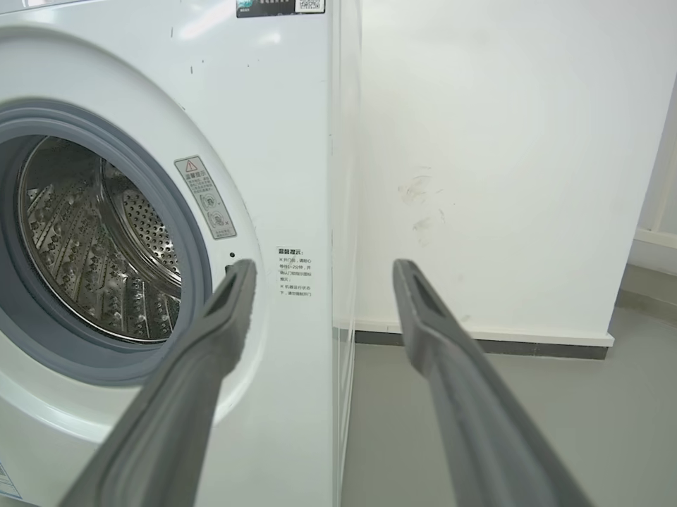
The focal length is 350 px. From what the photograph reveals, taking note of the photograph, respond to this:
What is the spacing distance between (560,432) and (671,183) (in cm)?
102.6

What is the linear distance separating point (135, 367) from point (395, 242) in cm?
68.8

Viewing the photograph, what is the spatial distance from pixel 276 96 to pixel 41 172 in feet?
1.51

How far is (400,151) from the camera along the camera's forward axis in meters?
0.86

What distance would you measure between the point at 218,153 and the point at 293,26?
0.373ft

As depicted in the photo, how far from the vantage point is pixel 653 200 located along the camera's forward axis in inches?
48.70

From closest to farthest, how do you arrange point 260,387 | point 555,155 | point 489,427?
point 489,427 → point 260,387 → point 555,155

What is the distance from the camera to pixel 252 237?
330mm

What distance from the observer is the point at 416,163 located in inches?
34.08

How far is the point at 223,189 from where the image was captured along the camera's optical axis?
317 millimetres

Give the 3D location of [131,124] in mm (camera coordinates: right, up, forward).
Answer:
(-191, 120, 304)

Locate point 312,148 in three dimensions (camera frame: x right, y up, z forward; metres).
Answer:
(-0.021, 0.085, 0.279)

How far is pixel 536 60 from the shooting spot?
0.76 meters

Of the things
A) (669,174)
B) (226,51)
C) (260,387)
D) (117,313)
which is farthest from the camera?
(669,174)

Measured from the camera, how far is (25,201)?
0.46m

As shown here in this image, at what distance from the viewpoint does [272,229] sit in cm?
30.6

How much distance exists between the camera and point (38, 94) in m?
0.30

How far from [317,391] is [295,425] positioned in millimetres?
59

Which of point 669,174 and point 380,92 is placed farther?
point 669,174

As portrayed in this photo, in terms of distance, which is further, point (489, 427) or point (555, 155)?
point (555, 155)

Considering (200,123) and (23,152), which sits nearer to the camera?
(200,123)

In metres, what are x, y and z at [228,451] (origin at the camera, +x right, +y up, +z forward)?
(-0.136, -0.243, 0.415)

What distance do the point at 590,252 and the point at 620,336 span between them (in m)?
0.39
